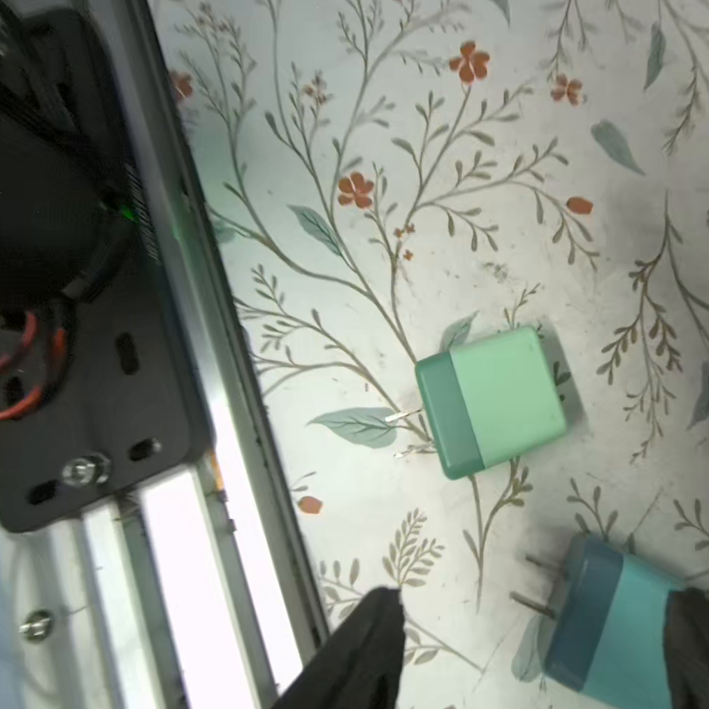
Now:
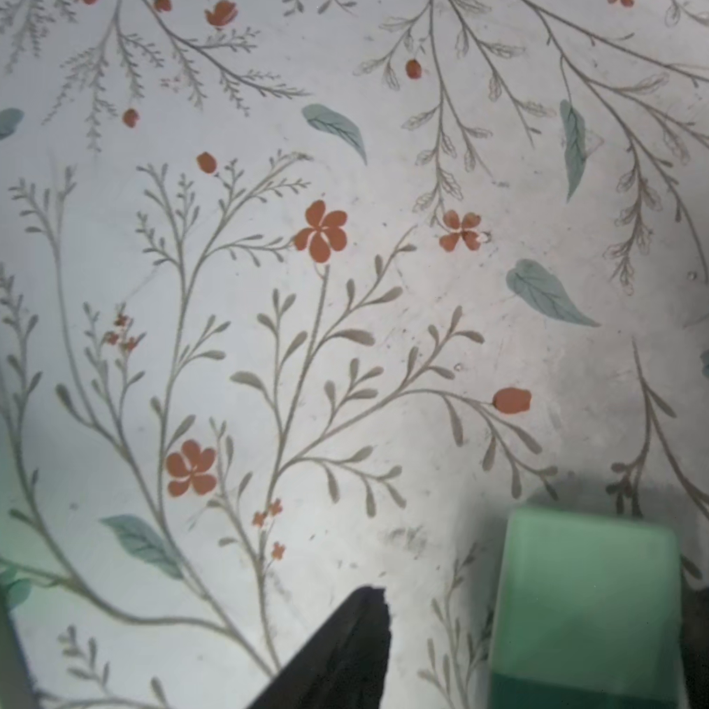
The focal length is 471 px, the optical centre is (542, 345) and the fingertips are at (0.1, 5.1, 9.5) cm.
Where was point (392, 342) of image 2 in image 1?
[506, 148]
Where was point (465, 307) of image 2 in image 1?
[560, 139]
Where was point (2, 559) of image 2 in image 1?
[215, 212]
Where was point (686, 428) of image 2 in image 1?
[688, 252]
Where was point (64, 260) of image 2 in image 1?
[280, 29]
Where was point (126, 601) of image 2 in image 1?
[300, 259]
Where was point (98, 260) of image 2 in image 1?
[305, 36]
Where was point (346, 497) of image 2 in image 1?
[459, 235]
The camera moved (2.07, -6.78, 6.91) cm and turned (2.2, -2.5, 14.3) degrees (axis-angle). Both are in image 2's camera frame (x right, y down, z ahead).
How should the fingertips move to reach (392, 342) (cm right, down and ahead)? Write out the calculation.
Same point in image 1: (506, 148)
Lens distortion: small, but non-square pixels can throw off triangulation
Estimated depth ≈ 14.5 cm
Right of the camera = (x − centre x) × depth ÷ focal length = (392 − 542) × 14.5 ÷ 471 = -4.6 cm
Down from the camera = (y − centre y) × depth ÷ focal length = (342 − 345) × 14.5 ÷ 471 = -0.1 cm
From the fingertips = (right, down, depth) − fingertips = (-4.6, -0.1, 14.5) − (0.1, 5.1, 9.5) = (-4.7, -5.2, 5.0) cm
Would closing now pinch that exact spot? no
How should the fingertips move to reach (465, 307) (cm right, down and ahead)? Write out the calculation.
Same point in image 1: (560, 139)
Lens distortion: small, but non-square pixels can throw off triangulation
Estimated depth ≈ 14.7 cm
Right of the camera = (x − centre x) × depth ÷ focal length = (465 − 542) × 14.7 ÷ 471 = -2.4 cm
Down from the camera = (y − centre y) × depth ÷ focal length = (307 − 345) × 14.7 ÷ 471 = -1.2 cm
From the fingertips = (right, down, depth) − fingertips = (-2.4, -1.2, 14.7) − (0.1, 5.1, 9.5) = (-2.5, -6.3, 5.2) cm
Would closing now pinch that exact spot? no
